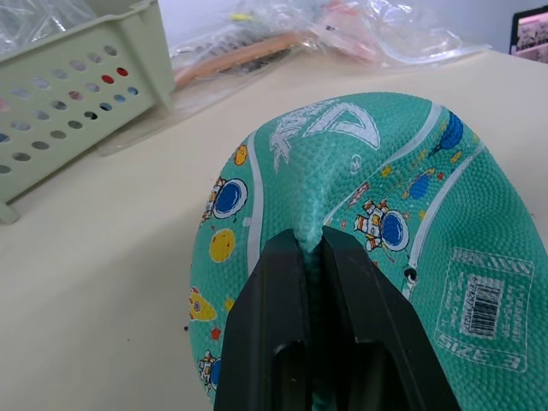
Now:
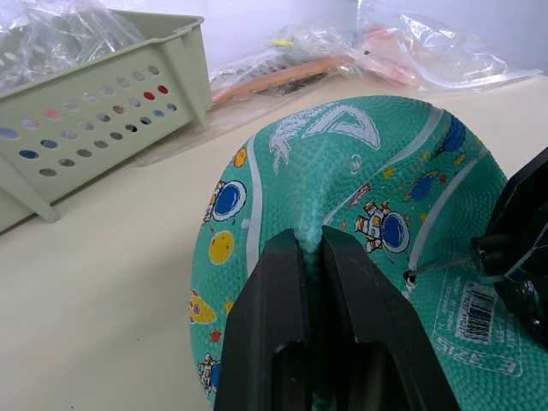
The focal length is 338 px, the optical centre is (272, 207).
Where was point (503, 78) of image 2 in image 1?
[457, 53]
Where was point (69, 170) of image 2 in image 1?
[25, 165]
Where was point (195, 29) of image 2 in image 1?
[153, 4]
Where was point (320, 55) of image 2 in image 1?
[282, 30]
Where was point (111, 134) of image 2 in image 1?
[69, 123]
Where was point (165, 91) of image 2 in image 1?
[125, 73]
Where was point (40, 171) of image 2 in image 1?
out of view
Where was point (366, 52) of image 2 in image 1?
[329, 28]
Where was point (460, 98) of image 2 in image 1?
[420, 74]
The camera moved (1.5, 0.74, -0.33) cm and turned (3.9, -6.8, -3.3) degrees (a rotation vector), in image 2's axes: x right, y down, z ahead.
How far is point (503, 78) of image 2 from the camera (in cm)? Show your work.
Match in image 1: (457, 53)
Lens distortion: too large to triangulate
Depth by eye ≈ 48.0 cm
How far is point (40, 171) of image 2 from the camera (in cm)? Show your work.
Match in image 1: out of view, so can't triangulate
Depth by eye ≈ 27.1 cm
